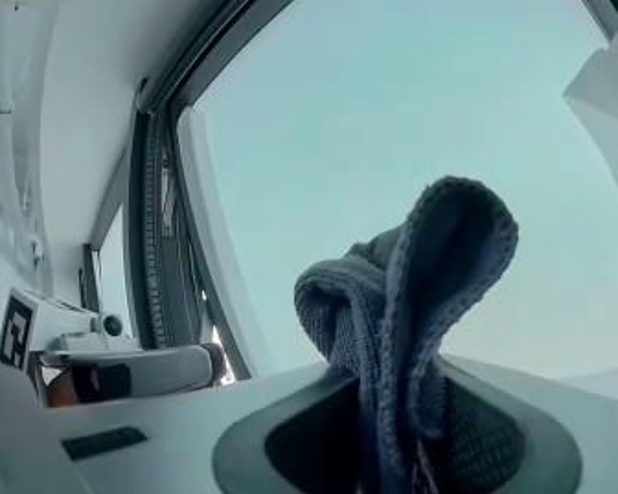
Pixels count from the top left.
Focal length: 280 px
From where the picture was taken, pixel (159, 162) is about 0.62m away.
The 3D distance between pixel (460, 10) and pixel (159, 162) comes to 0.65m.
Measured from the camera, the farther of pixel (184, 213) and pixel (295, 226) is pixel (184, 213).
From pixel (477, 333) to pixel (184, 213) it is 0.61m.
In terms of distance to the camera, between pixel (460, 10) and pixel (582, 366) the larger belongs to pixel (460, 10).
In this image, the depth of pixel (389, 11) is roughly 0.31m.
